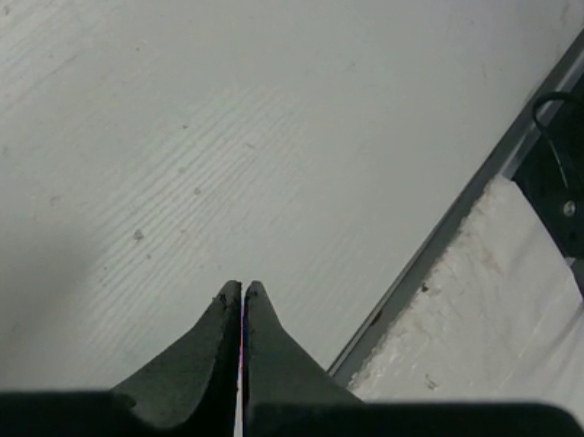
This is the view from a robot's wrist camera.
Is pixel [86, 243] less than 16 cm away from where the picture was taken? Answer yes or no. no
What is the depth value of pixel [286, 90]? roughly 26.4 cm
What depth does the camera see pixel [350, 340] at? roughly 28.6 cm
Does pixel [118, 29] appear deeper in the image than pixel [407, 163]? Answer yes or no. no
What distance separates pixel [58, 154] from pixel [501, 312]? roughly 25.2 cm
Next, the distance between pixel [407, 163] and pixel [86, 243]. roughly 16.8 cm
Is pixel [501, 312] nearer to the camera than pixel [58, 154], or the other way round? pixel [58, 154]
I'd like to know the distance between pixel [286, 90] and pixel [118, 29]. roughly 8.0 cm
